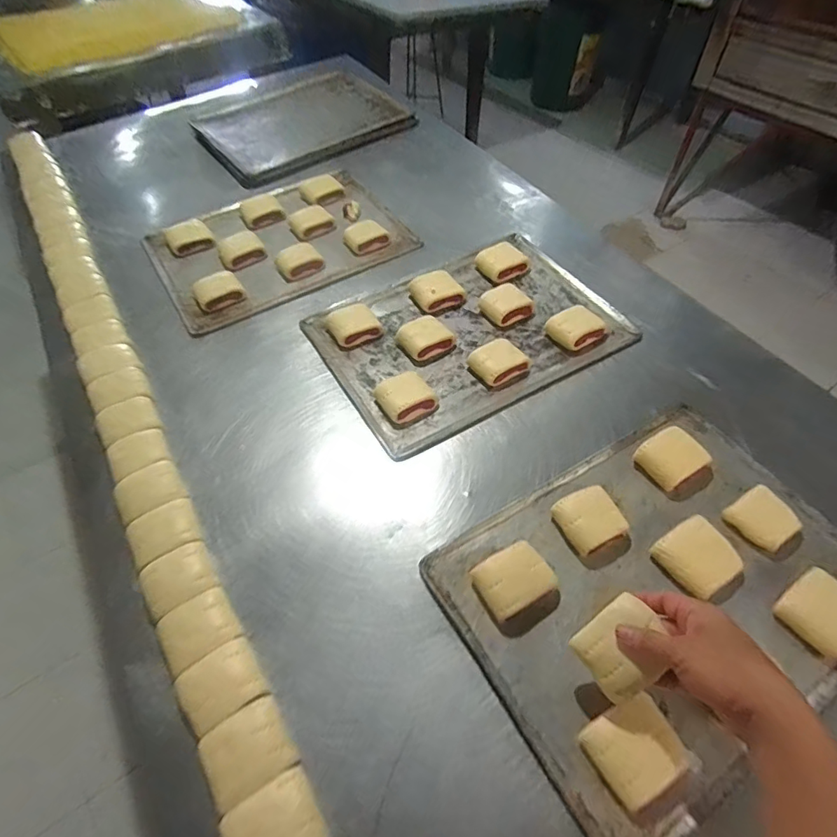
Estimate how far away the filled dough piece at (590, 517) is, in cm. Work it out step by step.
Edges: (562, 534), (617, 504)
Actual size ≈ 7.4 cm
Size in the image = √((617 − 562)² + (534 − 504)²) = 63 px
Focal length ≈ 500 px
Depth = focal length × actual size ÷ size in the image = 500 × 7.4 ÷ 63 = 58.7 cm
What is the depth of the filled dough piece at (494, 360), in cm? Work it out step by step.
Edges: (474, 376), (521, 351)
Actual size ≈ 8.0 cm
Size in the image = √((521 − 474)² + (376 − 351)²) = 53 px
Depth = focal length × actual size ÷ size in the image = 500 × 8.0 ÷ 53 = 75.5 cm
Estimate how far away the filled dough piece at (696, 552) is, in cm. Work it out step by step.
Edges: (669, 531), (723, 592)
Actual size ≈ 9.1 cm
Size in the image = √((723 − 669)² + (592 − 531)²) = 81 px
Depth = focal length × actual size ÷ size in the image = 500 × 9.1 ÷ 81 = 56.2 cm
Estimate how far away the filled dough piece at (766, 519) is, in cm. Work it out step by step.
Edges: (738, 498), (789, 542)
Actual size ≈ 8.0 cm
Size in the image = √((789 − 738)² + (542 − 498)²) = 67 px
Depth = focal length × actual size ÷ size in the image = 500 × 8.0 ÷ 67 = 59.7 cm
